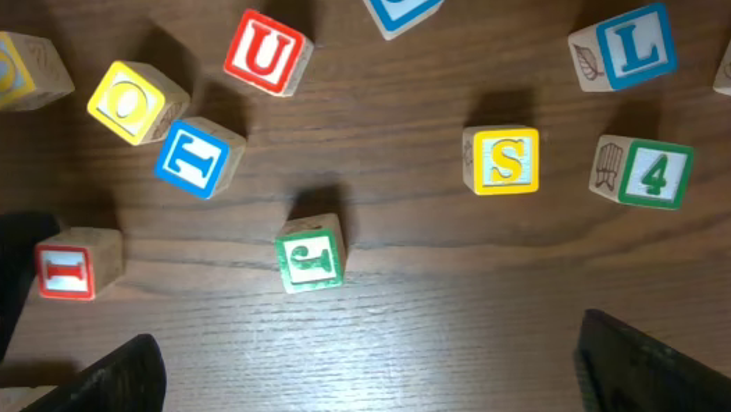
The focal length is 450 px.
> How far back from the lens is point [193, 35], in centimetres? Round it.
23
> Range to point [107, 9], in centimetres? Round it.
23
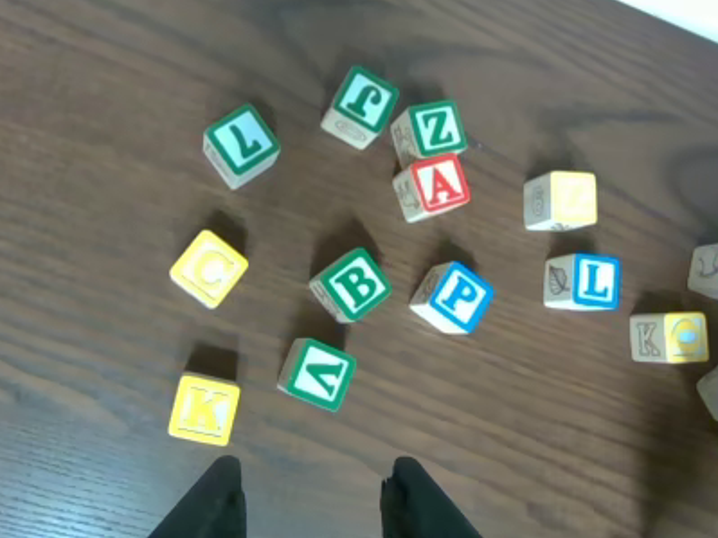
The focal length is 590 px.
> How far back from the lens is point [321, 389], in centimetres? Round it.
30
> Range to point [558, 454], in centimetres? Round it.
37
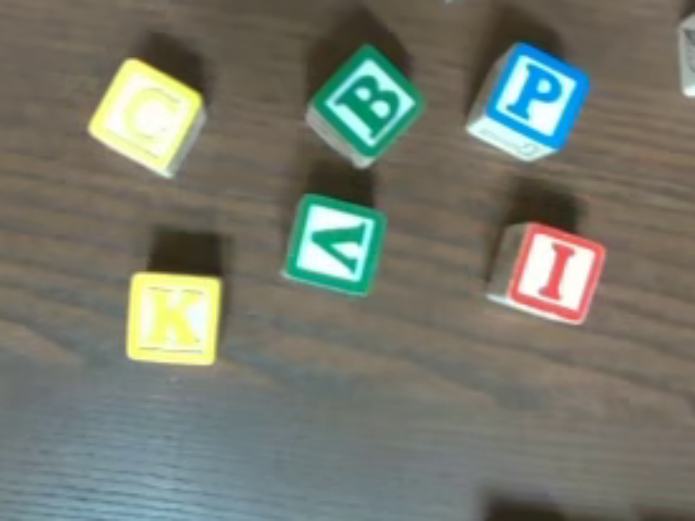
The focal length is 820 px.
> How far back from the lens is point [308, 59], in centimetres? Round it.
32
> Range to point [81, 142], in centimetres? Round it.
31
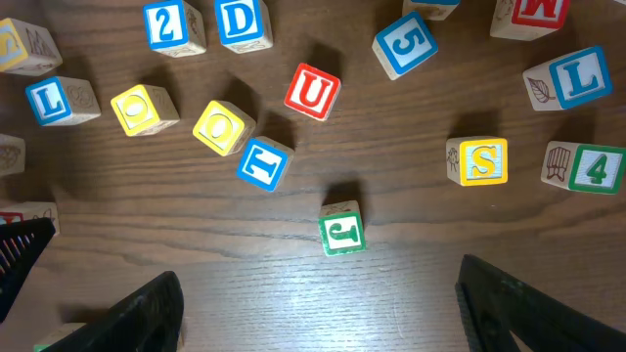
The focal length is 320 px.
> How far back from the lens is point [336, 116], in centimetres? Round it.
24
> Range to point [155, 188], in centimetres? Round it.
27
